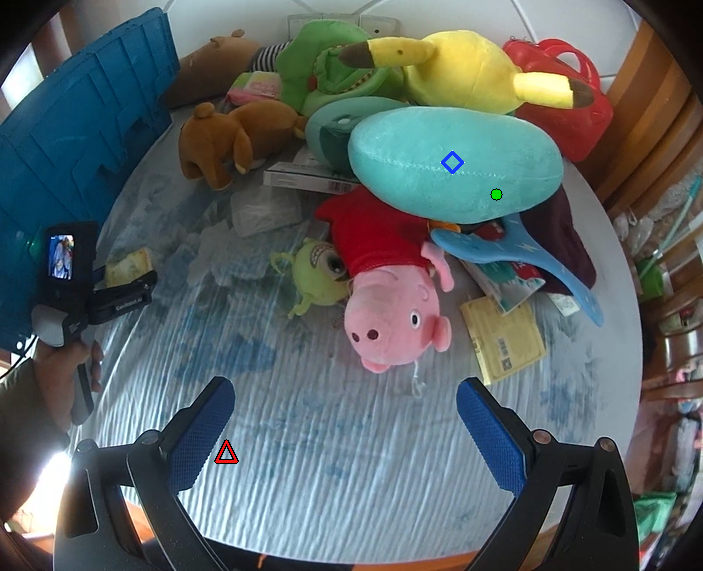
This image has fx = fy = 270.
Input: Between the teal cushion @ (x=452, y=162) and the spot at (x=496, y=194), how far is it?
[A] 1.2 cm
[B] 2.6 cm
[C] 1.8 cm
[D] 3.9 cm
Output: D
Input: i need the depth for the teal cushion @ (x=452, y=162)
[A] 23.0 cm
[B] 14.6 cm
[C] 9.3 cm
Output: B
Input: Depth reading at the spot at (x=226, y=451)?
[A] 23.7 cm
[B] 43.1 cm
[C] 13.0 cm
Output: A
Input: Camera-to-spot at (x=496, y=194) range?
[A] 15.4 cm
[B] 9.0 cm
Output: A
